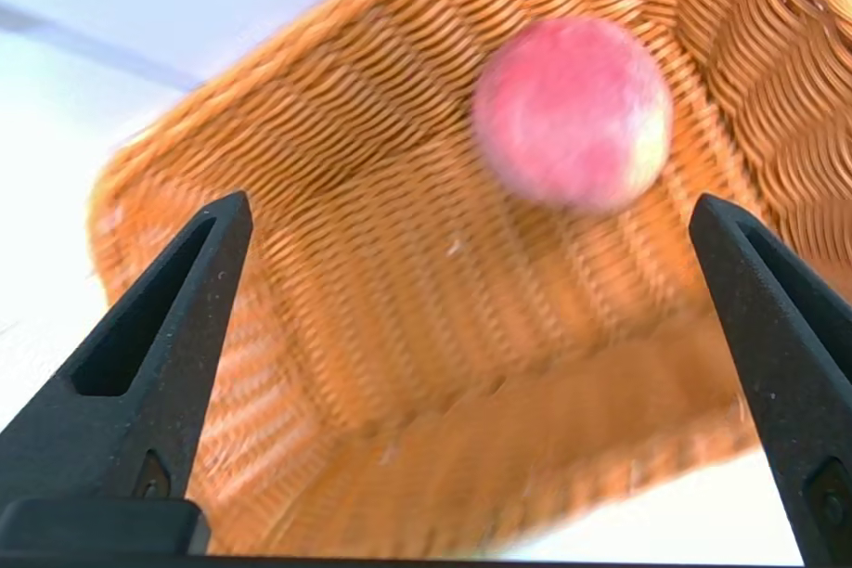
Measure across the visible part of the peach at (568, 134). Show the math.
Real size ≈ 7.0 cm
Edges: (555, 206), (590, 16)
Size in the image = sqrt((590 - 555)^2 + (206 - 16)^2) = 193 px
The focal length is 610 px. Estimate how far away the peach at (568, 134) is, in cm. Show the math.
Distance = focal length * real size / size in the image = 610 * 7.0 / 193 = 22.1 cm
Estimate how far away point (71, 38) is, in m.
0.203
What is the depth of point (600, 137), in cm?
20.9
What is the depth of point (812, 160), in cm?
20.6
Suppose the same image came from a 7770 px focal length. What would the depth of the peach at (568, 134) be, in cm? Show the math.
Distance = focal length * real size / size in the image = 7770 * 7.0 / 193 = 281.8 cm
